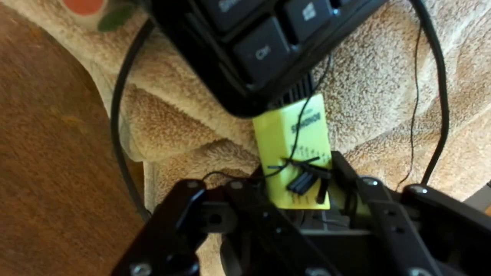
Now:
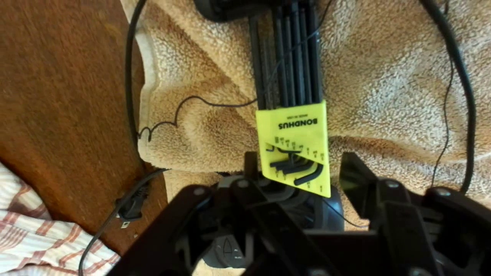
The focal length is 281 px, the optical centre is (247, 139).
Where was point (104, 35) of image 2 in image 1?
[64, 129]
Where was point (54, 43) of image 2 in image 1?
[8, 159]
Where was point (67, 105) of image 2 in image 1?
[45, 216]
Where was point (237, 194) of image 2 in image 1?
on the gripper
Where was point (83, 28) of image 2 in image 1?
[37, 131]
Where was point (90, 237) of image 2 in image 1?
out of view
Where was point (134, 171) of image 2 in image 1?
hidden
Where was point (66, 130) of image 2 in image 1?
[53, 242]
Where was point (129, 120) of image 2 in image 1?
[120, 203]
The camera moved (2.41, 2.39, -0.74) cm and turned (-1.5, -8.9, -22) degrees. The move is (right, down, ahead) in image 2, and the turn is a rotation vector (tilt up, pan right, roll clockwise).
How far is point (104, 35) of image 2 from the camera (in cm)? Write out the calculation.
Same point in image 1: (64, 129)
Lens distortion: small
Corrected for the turn = (64, 129) rotated by (1.5, 8.9, 22) degrees = (136, 68)
Shift in y = 68 - 35 = 33 px
Pixels from centre = 68 - 139 = -71 px
Depth = (focal length * move down - pixels from centre * move ahead) / shift = (281 * 2.39 - (-71) * (-0.74)) / 33 = (671.59 - 52.54) / 33 = 619.05 / 33 = 18.8 cm
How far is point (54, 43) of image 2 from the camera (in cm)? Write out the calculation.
Same point in image 1: (8, 159)
Lens distortion: small
Corrected for the turn = (8, 159) rotated by (1.5, 8.9, 22) degrees = (84, 76)
Shift in y = 76 - 43 = 33 px
Pixels from centre = 76 - 139 = -63 px
Depth = (focal length * move down - pixels from centre * move ahead) / shift = (281 * 2.39 - (-63) * (-0.74)) / 33 = (671.59 - 46.62) / 33 = 624.97 / 33 = 18.9 cm
